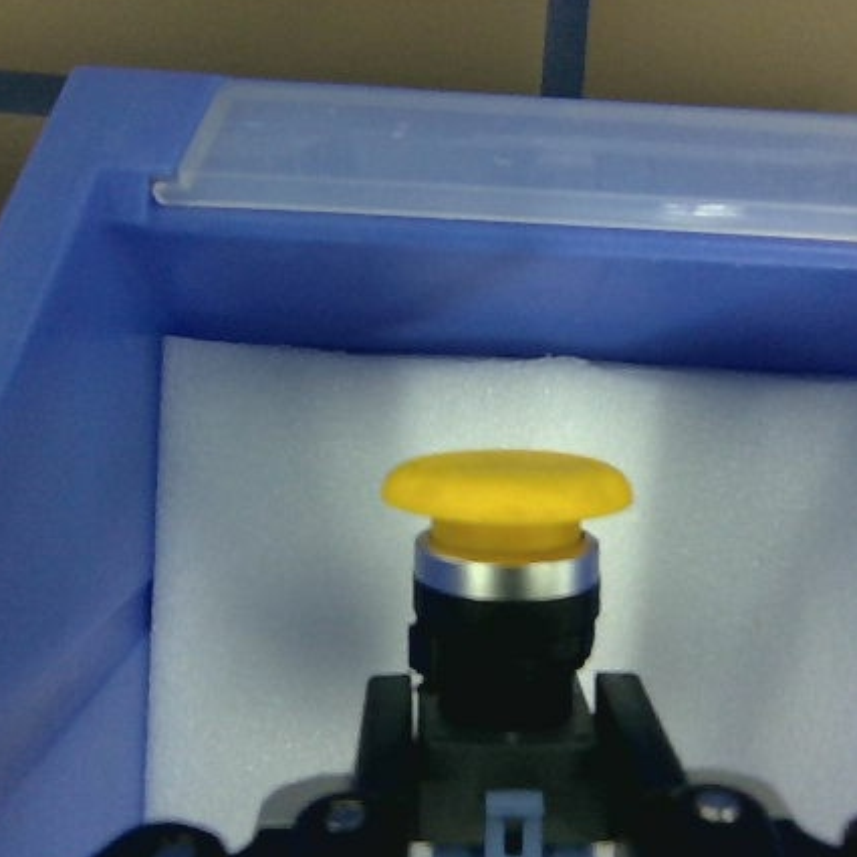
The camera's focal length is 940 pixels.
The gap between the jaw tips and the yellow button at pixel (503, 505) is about 43 mm.
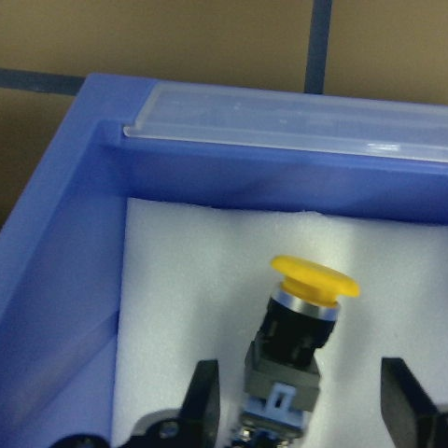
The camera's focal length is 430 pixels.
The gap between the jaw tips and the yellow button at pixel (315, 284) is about 37 mm.
